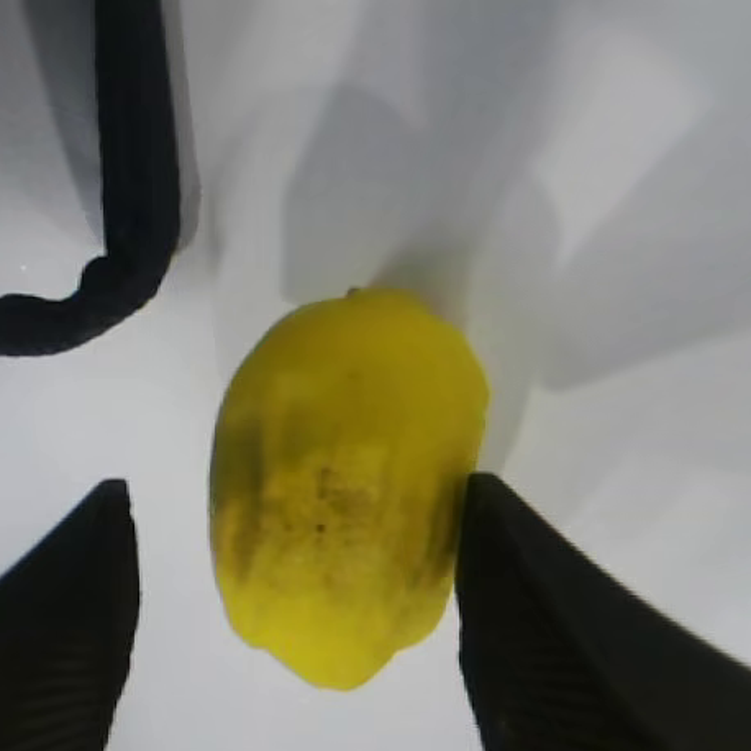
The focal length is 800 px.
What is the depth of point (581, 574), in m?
0.089
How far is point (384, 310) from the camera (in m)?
0.129
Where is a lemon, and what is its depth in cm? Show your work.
Pixel: (351, 422)
Endpoints: (299, 674), (377, 289)
Apparent size = sqrt((377 - 299)^2 + (674 - 289)^2) = 393 px
Real size: about 6.3 cm
Depth = focal length * real size / apparent size = 800 * 6.3 / 393 = 12.8 cm
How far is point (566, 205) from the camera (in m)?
0.133
